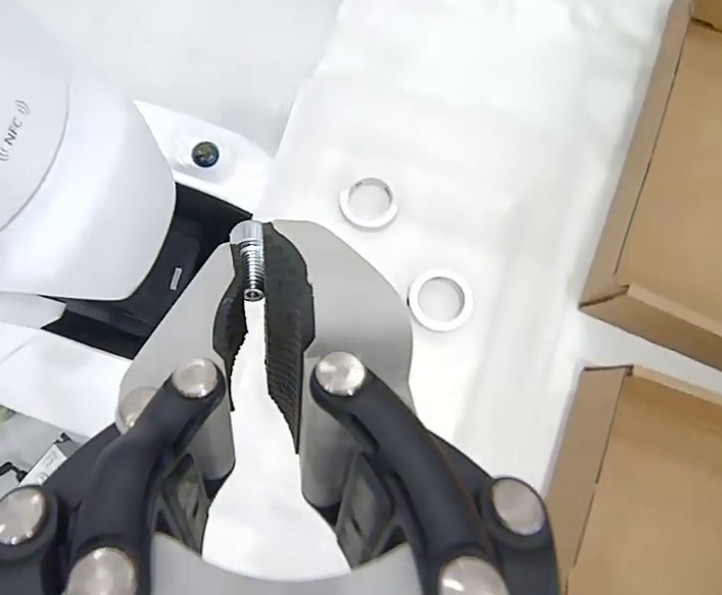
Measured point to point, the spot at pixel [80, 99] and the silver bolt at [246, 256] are 29 centimeters apart.
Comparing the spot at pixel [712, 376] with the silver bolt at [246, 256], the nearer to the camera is the silver bolt at [246, 256].
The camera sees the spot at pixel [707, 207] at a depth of 42 centimeters.
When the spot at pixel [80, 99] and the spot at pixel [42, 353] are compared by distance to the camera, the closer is the spot at pixel [80, 99].
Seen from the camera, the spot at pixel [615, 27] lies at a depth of 45 centimeters.
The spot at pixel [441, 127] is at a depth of 43 centimeters.
